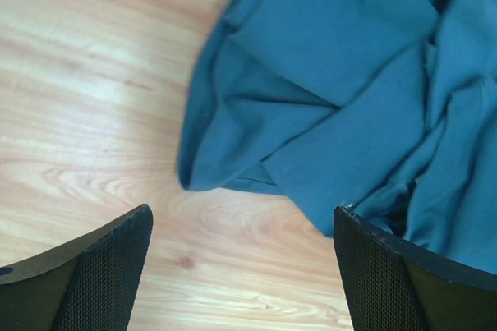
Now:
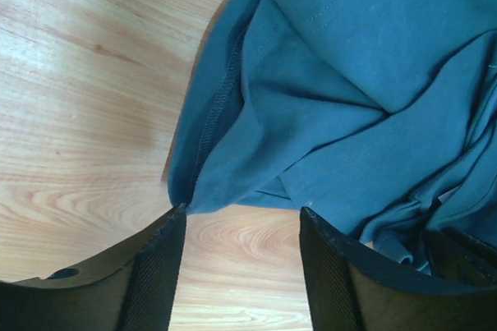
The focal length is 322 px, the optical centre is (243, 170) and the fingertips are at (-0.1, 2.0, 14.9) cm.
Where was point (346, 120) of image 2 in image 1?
[304, 116]
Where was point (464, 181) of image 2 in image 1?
[431, 163]
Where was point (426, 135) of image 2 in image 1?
[380, 124]
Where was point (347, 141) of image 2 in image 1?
[311, 133]
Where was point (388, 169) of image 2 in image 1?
[356, 156]
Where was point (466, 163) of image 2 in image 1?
[428, 146]
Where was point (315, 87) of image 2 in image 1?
[275, 94]
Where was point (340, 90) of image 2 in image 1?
[294, 94]
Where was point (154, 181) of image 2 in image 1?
[169, 171]
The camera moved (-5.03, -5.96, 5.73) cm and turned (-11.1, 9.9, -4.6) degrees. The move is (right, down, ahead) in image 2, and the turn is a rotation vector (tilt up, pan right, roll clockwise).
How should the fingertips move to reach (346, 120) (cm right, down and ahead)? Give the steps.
In image 1: (304, 116)
Lens distortion: small
Without the rotation = (304, 116) rotated by (11.1, -9.9, 4.6) degrees = (256, 54)
Shift in x = 256 - 346 = -90 px
Pixels from centre = 256 - 243 = 13 px
Depth = (focal length * move right - pixels from centre * move ahead) / shift = (322 * (-5.03) - 13 * 5.73) / (-90) = (-1619.66 - 74.49) / (-90) = -1694.15 / (-90) = 18.8 cm
Right of the camera = (x - centre x) * depth / focal length = (346 - 243) * 18.8 / 322 = 6.0 cm
Down from the camera = (y - centre y) * depth / focal length = (120 - 170) * 18.8 / 322 = -2.9 cm
From the fingertips = (right, down, depth) - fingertips = (6.0, -2.9, 18.8) - (-0.1, 2.0, 14.9) = (6.1, -4.9, 3.9) cm
Between the fingers? no
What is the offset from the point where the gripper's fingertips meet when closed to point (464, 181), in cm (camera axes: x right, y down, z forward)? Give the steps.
In image 1: (431, 163)
Lens distortion: small
Without the rotation = (431, 163) rotated by (11.1, -9.9, 4.6) degrees = (368, 115)
Shift in x = 368 - 464 = -96 px
Pixels from centre = 368 - 243 = 125 px
Depth = (focal length * move right - pixels from centre * move ahead) / shift = (322 * (-5.03) - 125 * 5.73) / (-96) = (-1619.66 - 716.25) / (-96) = -2335.91 / (-96) = 24.3 cm
Right of the camera ~ 16.9 cm
Down from the camera ~ 0.8 cm
From the fingertips = (right, down, depth) - fingertips = (16.9, 0.8, 24.3) - (-0.1, 2.0, 14.9) = (17.0, -1.2, 9.4) cm
Between the fingers? no
